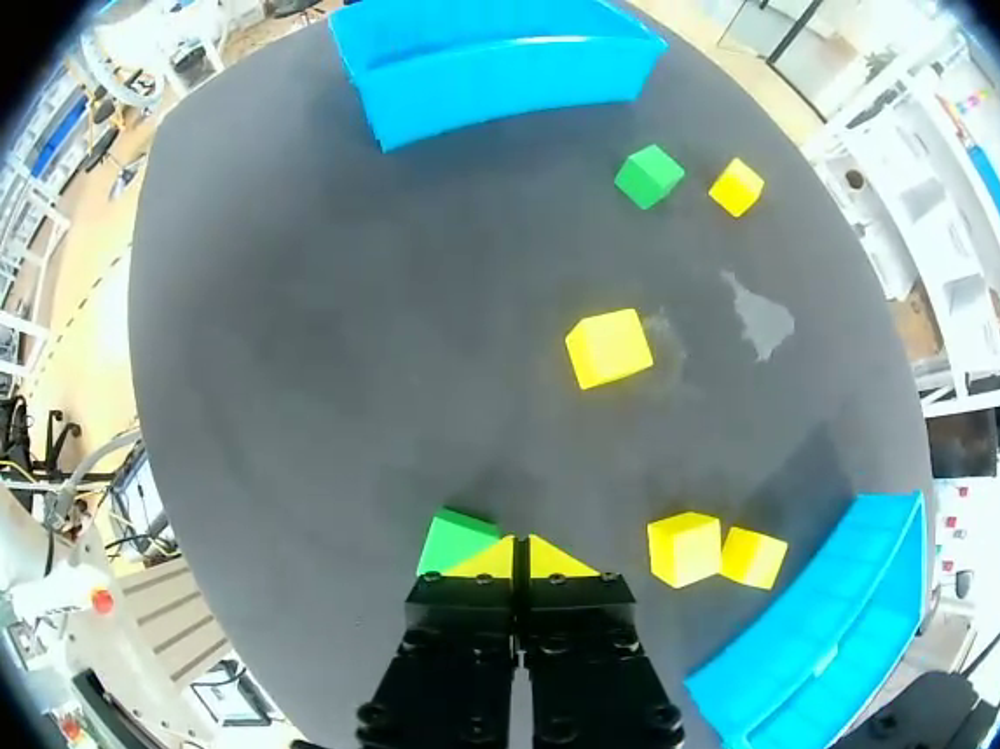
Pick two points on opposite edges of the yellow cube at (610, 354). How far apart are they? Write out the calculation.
Real size ≈ 2.9 cm
Endpoints: (599, 317), (617, 377)
Size in pixels = sqrt((617 - 599)^2 + (377 - 317)^2) = 63 px
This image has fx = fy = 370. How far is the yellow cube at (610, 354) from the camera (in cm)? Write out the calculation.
Depth = focal length * real size / size in pixels = 370 * 2.9 / 63 = 17.0 cm
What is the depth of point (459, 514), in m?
0.174
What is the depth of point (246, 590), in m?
0.152
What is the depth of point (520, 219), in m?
0.198
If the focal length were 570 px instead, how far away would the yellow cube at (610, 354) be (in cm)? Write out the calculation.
Depth = focal length * real size / size in pixels = 570 * 2.9 / 63 = 26.2 cm
